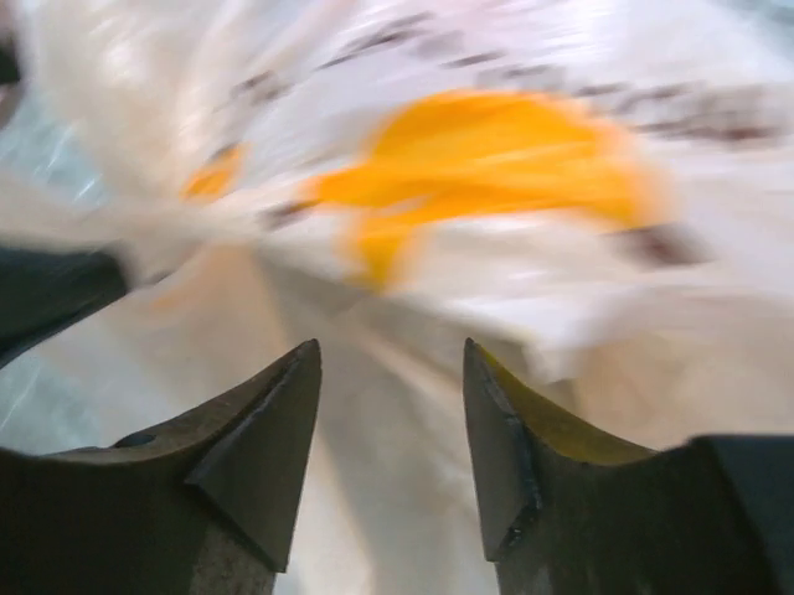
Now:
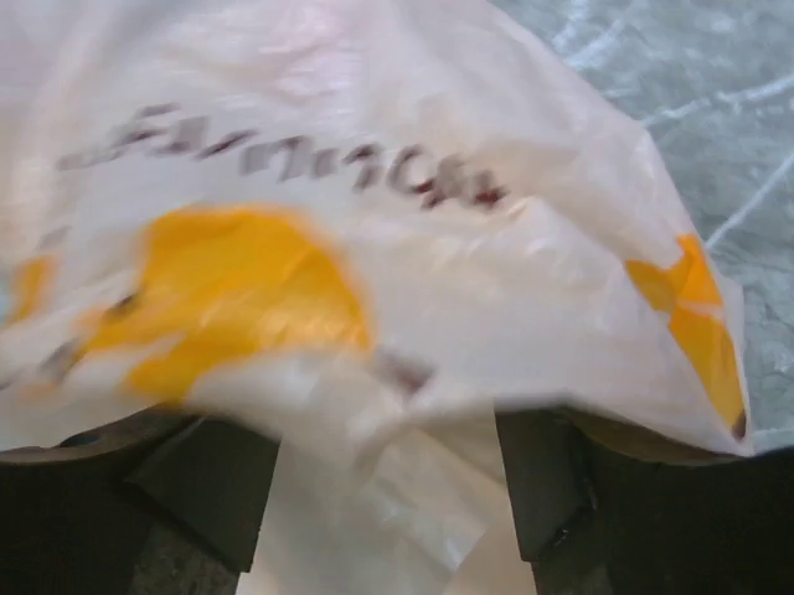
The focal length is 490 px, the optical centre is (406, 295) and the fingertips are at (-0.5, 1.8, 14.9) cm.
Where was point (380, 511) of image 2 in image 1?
[437, 474]
